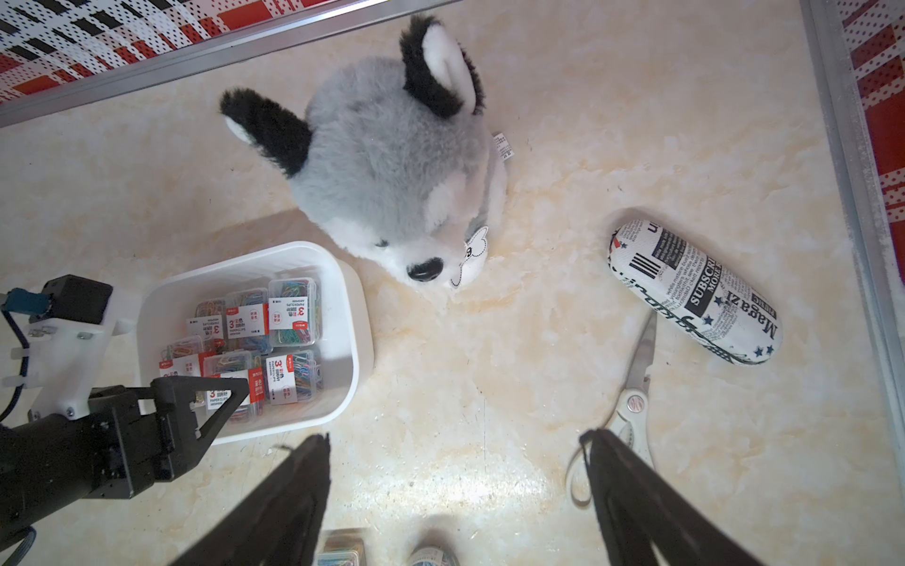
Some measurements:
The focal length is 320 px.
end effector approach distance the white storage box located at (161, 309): 9.2 inches
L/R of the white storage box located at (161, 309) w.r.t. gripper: left
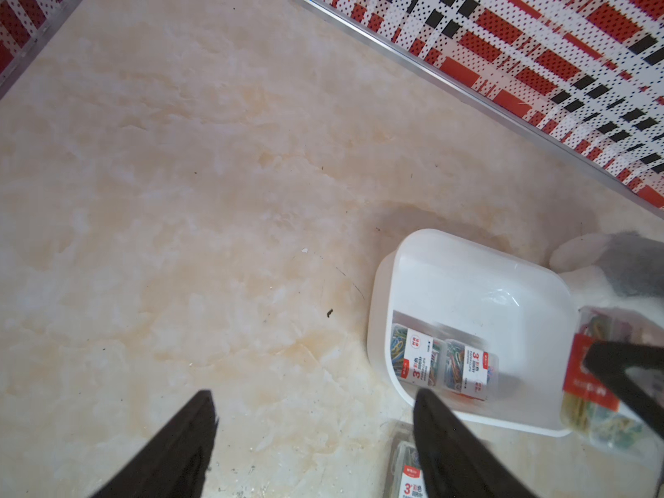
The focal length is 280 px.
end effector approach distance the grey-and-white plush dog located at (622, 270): 8.6 inches
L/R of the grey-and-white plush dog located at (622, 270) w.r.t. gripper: right
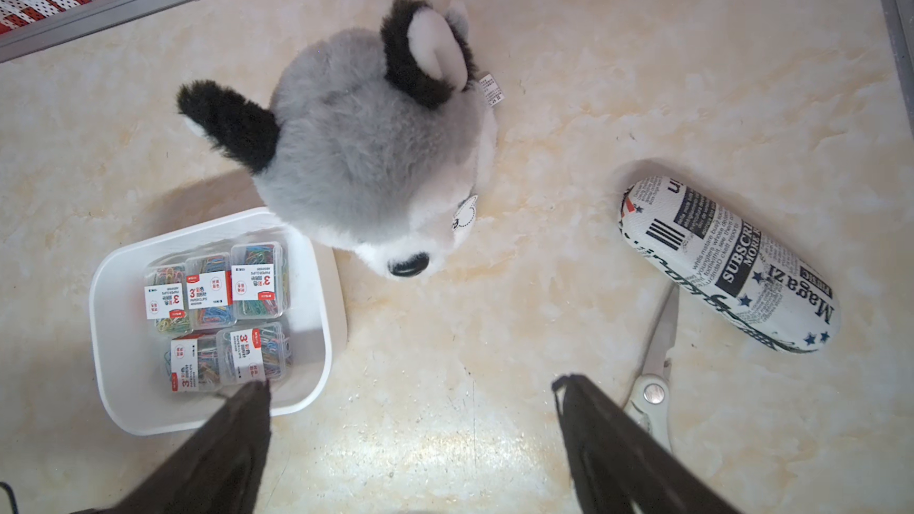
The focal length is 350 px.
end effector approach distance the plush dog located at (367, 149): 2.7 inches
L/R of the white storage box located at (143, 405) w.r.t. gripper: left
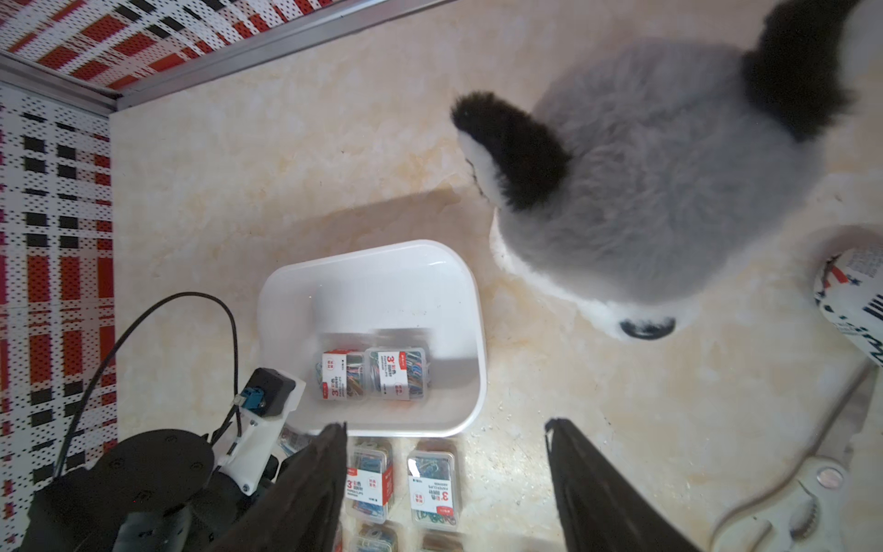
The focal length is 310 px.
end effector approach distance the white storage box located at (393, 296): 9.5 inches
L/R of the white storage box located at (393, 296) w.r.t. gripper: left
